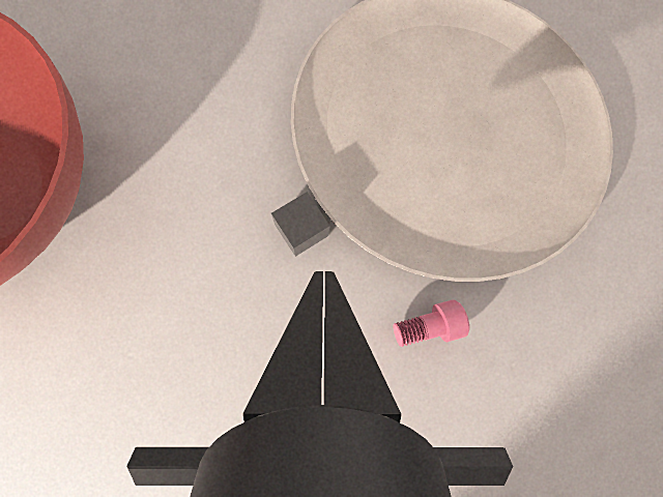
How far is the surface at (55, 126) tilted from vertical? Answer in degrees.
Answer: 48
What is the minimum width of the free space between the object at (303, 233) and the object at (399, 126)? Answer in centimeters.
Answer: 0.4
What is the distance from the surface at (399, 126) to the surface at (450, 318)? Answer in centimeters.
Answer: 14.5
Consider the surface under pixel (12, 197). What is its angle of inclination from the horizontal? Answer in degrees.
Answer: 0
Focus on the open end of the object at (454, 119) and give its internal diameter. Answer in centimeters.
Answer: 23.2
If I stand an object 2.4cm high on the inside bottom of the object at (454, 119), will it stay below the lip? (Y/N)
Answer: N
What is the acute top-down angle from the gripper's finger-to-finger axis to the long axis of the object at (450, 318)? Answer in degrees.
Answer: 15
